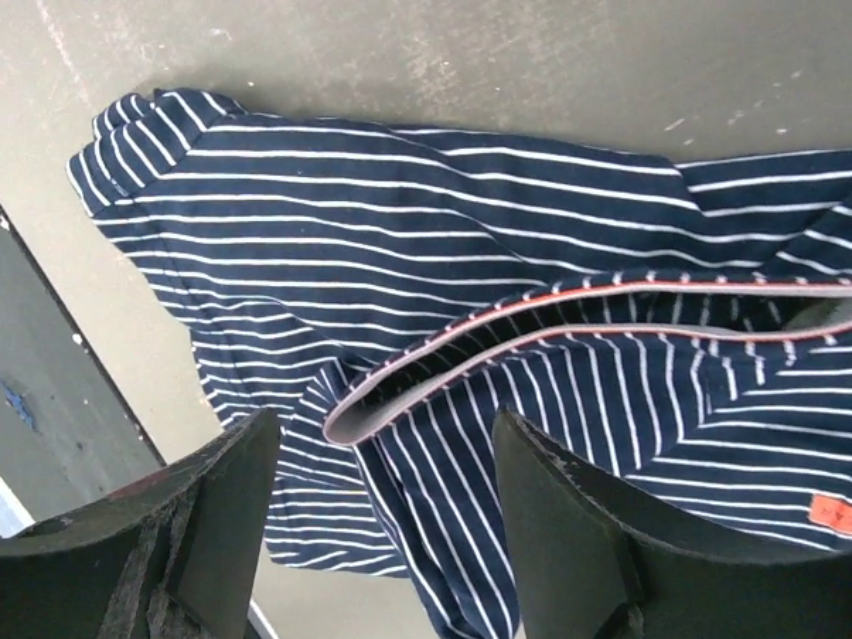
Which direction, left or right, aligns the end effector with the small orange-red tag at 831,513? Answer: The small orange-red tag at 831,513? right.
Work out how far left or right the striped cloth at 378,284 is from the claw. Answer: Should be 2 mm to the left.
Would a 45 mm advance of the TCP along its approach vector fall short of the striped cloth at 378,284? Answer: No.
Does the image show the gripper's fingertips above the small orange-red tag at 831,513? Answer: Yes.
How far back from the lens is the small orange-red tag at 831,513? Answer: 153 mm, roughly.
